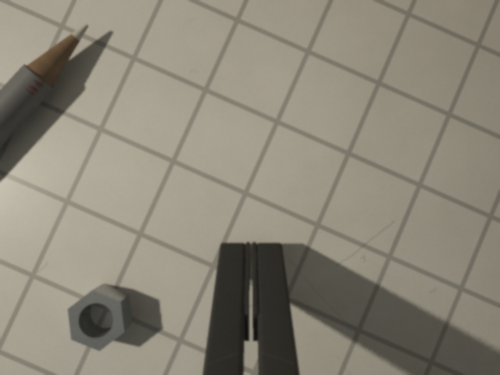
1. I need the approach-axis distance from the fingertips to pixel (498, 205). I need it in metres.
0.015 m
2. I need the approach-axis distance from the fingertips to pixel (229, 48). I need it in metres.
0.042 m
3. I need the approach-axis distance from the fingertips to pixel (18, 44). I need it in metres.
0.040 m
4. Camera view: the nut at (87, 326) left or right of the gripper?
Left
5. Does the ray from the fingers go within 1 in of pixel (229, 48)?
No
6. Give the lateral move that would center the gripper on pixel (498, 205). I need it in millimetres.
Right 100 mm
